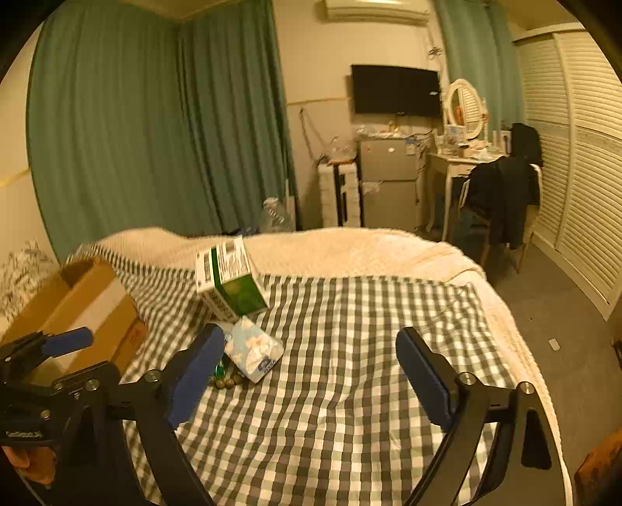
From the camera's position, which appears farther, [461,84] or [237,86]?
[237,86]

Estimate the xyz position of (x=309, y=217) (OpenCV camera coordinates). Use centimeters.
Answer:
(-1.6, -38.7, 216.0)

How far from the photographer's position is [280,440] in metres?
0.179

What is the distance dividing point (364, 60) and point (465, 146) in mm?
1051

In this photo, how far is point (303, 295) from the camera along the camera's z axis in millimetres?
351

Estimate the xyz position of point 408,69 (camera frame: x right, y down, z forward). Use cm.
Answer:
(77.1, -150.3, 131.9)

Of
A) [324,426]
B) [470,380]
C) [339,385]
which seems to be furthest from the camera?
[339,385]

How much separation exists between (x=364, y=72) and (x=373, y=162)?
797mm

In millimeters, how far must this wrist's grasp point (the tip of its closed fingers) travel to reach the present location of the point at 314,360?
149

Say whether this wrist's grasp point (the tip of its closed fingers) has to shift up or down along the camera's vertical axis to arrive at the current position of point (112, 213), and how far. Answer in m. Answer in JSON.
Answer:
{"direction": "up", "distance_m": 0.312}

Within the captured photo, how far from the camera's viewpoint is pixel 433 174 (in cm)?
164.9

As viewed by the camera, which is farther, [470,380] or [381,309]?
[381,309]

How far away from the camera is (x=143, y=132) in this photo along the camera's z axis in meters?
1.220

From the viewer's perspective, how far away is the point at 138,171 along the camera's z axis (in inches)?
48.56

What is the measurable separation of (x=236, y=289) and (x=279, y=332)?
0.078m

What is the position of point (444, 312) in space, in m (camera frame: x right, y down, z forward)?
(0.175, 0.068, 0.276)

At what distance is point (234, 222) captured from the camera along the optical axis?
2300mm

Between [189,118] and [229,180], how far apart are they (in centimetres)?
75.0

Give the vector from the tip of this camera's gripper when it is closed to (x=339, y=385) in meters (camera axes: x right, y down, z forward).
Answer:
(0.030, 0.097, 0.101)

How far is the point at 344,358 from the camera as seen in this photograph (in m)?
0.254

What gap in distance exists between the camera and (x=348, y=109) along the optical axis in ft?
5.338

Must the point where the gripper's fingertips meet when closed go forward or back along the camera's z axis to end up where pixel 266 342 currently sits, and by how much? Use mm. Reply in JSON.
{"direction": "forward", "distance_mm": 121}

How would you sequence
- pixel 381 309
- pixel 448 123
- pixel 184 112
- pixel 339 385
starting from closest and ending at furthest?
pixel 339 385 → pixel 381 309 → pixel 448 123 → pixel 184 112

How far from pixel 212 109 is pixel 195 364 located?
92.92 inches

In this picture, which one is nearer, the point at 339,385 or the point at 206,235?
the point at 339,385

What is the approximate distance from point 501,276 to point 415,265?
144.8cm

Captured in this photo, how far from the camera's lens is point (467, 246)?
158.7 centimetres
